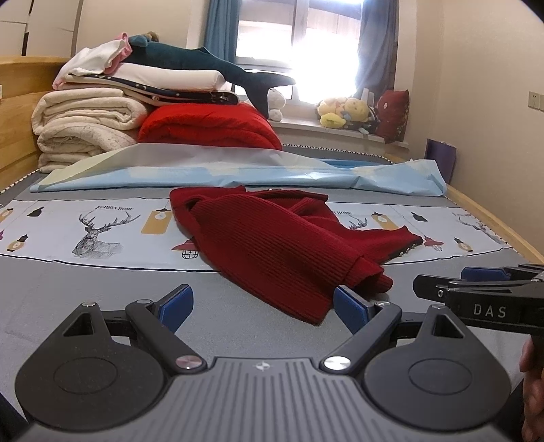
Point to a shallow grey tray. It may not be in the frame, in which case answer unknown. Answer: unknown
distance from point (85, 224) to point (450, 111)? (in millimetres) Number only. Answer: 1937
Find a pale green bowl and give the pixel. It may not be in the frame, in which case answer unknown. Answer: unknown
Depth to point (190, 102), please. (in millimetres) Number only. Answer: 903
Where in the image can you see the bed? It may not be in the frame, in which case answer unknown. Answer: (101, 282)
